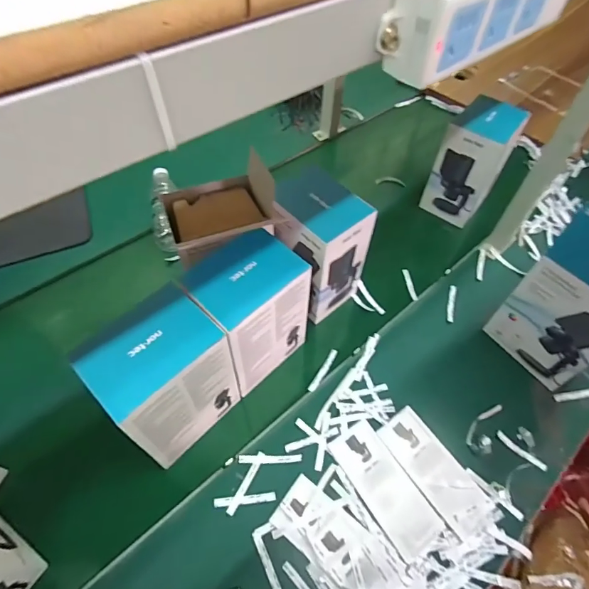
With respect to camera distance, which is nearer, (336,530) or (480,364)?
(336,530)

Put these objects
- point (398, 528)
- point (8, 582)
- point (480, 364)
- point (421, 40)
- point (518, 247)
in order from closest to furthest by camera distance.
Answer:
point (421, 40), point (8, 582), point (398, 528), point (480, 364), point (518, 247)

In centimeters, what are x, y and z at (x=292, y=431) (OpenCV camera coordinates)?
(-0.2, 21.5, 65.2)

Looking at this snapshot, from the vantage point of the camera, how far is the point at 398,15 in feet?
0.672

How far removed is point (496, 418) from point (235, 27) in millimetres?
719

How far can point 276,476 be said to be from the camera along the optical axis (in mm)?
615

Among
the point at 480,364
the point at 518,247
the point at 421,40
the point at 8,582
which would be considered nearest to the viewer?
the point at 421,40

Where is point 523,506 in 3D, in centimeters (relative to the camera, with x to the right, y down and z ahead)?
(34.4, 31.5, 61.4)

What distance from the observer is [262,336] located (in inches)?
22.75

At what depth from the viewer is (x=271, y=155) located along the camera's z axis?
1103 millimetres

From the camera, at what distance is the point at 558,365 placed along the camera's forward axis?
0.659 m

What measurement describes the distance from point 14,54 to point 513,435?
771 mm

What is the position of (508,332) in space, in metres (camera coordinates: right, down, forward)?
(0.386, 0.066, 0.711)

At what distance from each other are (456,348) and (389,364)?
0.132m

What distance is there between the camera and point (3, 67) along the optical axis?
4.65 inches

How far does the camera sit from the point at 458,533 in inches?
22.83

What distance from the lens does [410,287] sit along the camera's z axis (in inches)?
32.57

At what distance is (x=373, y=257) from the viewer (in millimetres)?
1140

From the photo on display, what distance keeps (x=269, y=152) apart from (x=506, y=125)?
0.608 m

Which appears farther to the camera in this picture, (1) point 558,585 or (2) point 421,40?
(1) point 558,585

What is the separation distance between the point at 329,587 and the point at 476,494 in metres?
0.248

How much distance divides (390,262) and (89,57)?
102.9 centimetres

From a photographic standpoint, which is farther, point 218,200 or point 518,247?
point 518,247
